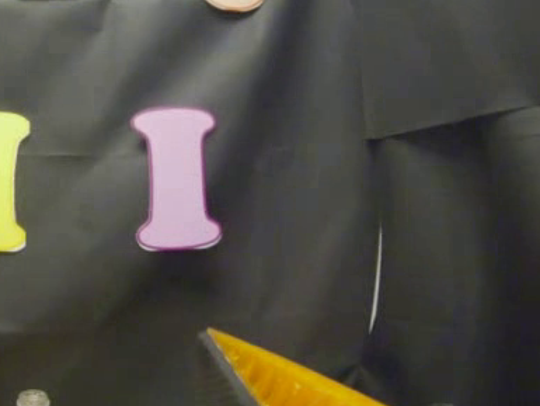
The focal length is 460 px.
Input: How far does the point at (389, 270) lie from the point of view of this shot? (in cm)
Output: 86.5 centimetres
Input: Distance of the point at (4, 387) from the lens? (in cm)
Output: 66.1 centimetres
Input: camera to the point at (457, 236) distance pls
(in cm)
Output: 72.0 centimetres
